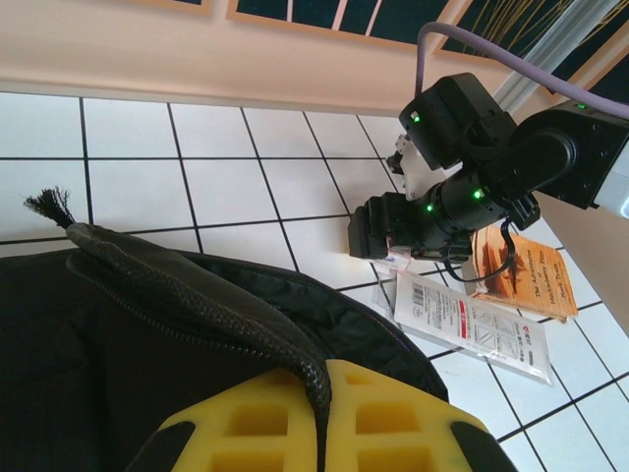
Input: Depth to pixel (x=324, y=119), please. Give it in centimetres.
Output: approximately 61.1 cm
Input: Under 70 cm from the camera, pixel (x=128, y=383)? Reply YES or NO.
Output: YES
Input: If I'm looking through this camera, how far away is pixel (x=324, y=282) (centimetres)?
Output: approximately 44.3 cm
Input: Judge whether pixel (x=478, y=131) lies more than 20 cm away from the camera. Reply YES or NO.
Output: YES
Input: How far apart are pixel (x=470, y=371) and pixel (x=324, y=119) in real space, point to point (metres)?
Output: approximately 0.412 m
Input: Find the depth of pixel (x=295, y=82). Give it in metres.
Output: approximately 0.598 m
